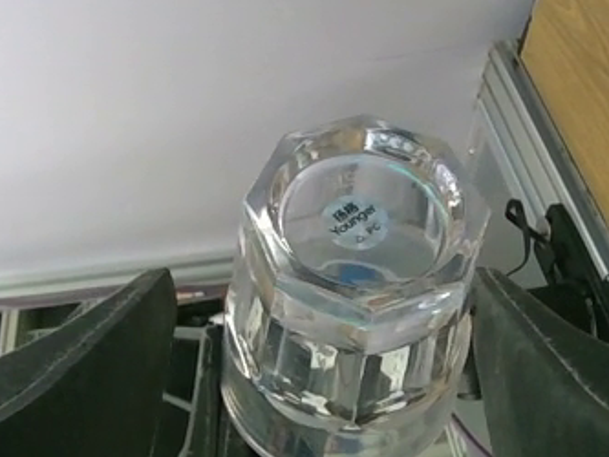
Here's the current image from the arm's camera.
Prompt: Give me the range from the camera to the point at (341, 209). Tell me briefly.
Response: 140 mm from the camera.

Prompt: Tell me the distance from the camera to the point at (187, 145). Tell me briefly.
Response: 761 mm from the camera.

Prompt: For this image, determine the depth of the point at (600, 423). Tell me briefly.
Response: It's 72 mm away.

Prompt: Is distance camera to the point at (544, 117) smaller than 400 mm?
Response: nope

